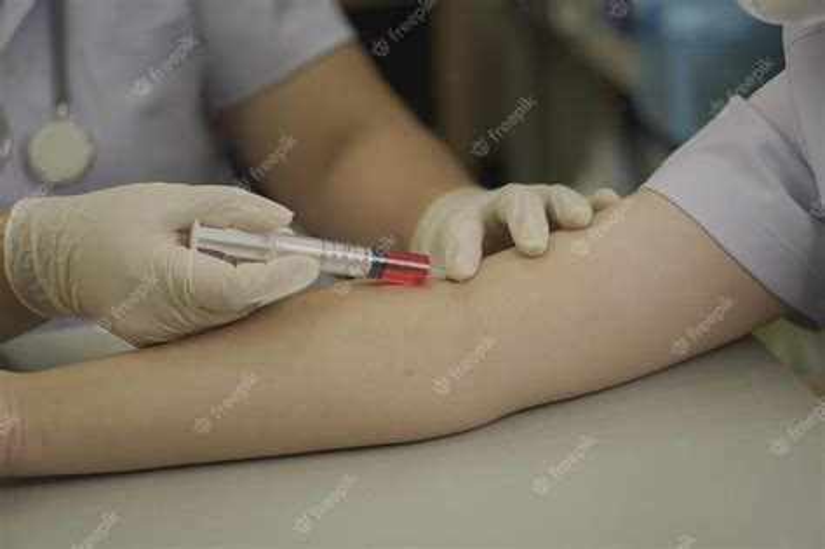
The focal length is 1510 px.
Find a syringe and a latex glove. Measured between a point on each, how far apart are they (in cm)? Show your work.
Syringe: pixel (322, 253), depth ≈ 76.7 cm
Latex glove: pixel (500, 222), depth ≈ 84.2 cm
Gap in the image plane ≈ 9.6 cm
Depth gap = 84.2 - 76.7 = 7.5 cm
Total distance = sqrt(gap in the image plane^2 + depth gap^2) = sqrt(9.6^2 + 7.5^2) = 12.2 cm
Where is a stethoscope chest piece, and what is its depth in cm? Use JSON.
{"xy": [60, 152], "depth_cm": 94.2}
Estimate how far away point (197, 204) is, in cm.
74.9
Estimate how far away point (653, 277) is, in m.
0.759
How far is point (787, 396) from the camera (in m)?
0.738
